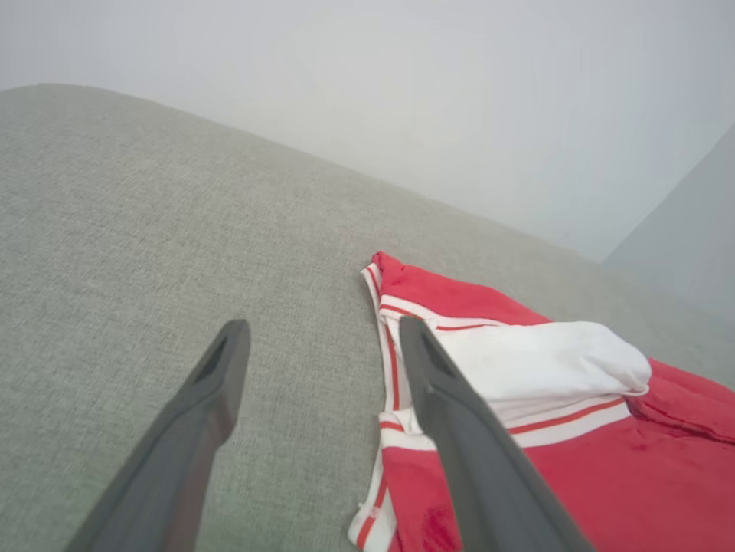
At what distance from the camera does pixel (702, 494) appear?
Approx. 23.9 cm.
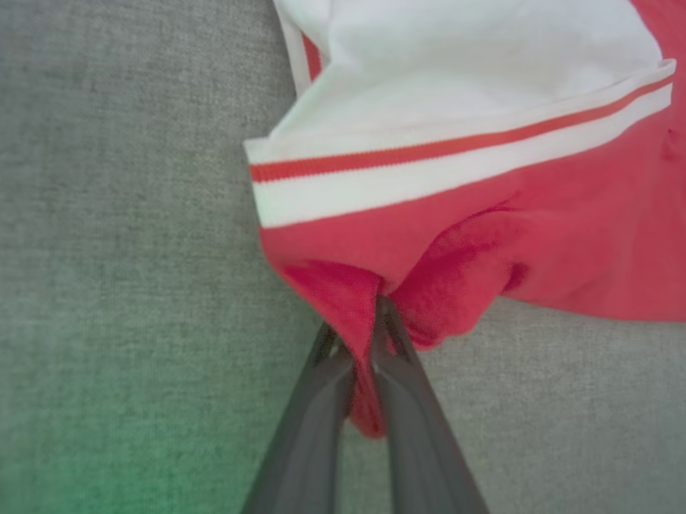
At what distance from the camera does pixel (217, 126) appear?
Approx. 9.1 cm.
